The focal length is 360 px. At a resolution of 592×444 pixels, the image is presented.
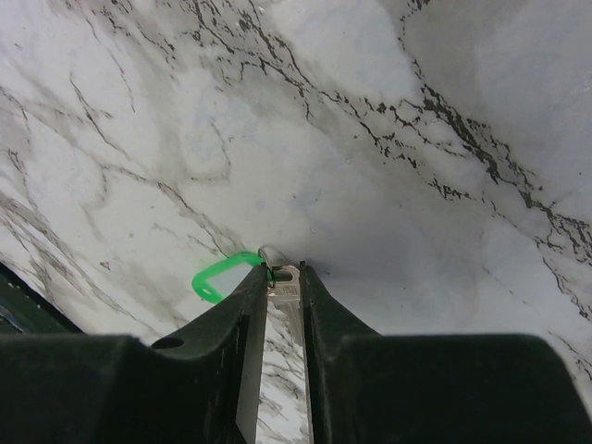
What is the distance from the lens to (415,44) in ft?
0.293

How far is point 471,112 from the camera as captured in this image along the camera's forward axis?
9.4cm

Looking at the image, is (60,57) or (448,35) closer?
(448,35)

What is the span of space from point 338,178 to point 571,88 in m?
0.064

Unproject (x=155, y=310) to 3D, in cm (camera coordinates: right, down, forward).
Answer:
(-8.7, 5.2, 22.0)

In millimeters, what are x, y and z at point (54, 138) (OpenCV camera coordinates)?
(-108, -38, 158)

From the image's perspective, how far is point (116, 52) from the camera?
12.1cm

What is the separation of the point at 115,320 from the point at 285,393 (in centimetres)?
12.8

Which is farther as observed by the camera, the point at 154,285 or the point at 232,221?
the point at 154,285

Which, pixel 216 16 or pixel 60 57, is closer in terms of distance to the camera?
pixel 216 16

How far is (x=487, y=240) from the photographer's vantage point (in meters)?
0.114

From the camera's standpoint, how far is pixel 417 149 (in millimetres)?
105

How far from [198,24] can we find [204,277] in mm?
113

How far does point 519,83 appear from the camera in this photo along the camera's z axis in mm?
86

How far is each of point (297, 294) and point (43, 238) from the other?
16.4cm

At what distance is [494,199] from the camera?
0.346 ft

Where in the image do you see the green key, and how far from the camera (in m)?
(221, 269), 0.170 m

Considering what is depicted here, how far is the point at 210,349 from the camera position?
2.59 inches
